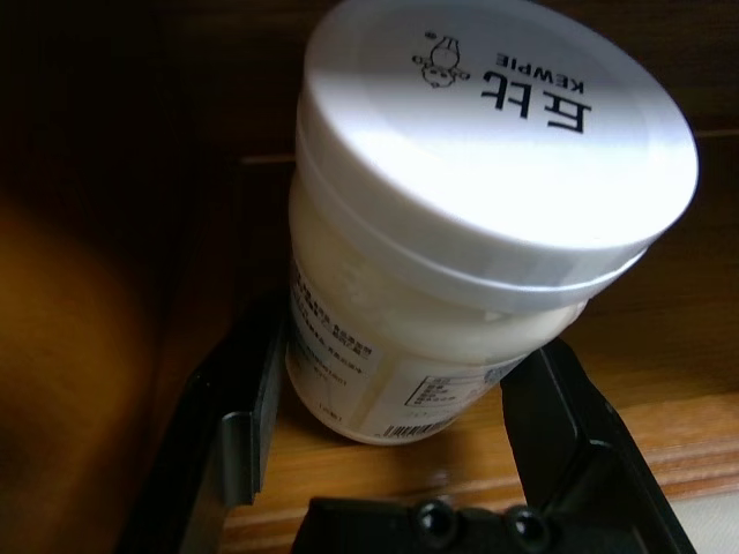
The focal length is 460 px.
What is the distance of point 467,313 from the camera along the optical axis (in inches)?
2.38

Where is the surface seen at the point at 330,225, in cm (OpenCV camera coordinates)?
(-0.5, -0.7, 6.0)

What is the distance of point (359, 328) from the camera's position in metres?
0.07

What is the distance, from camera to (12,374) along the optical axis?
0.246 ft

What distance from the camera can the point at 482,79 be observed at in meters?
0.06

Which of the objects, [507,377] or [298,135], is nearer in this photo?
[298,135]

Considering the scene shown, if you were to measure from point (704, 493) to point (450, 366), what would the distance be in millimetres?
100

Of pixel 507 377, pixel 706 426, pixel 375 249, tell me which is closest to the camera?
pixel 375 249

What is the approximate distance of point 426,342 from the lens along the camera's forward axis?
0.214 ft

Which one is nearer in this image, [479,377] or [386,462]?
[479,377]

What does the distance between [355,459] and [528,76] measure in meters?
0.09

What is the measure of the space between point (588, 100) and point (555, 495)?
0.208 feet

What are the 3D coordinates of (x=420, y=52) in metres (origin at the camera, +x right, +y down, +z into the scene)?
(0.007, -0.031, 0.062)

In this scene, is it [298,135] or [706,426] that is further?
[706,426]

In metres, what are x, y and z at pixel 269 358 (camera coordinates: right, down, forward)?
(-0.017, 0.014, 0.080)

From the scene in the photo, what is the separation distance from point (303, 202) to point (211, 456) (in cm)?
3.9

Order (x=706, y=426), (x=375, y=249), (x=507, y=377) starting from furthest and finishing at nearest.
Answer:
(x=706, y=426), (x=507, y=377), (x=375, y=249)

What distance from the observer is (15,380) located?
0.07 metres

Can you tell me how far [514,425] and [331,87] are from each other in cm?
7.2

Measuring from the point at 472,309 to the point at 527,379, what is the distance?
3.5cm

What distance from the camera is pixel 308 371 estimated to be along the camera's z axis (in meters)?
0.09

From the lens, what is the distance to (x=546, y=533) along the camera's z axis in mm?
60

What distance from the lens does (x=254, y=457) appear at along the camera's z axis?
7.3 centimetres
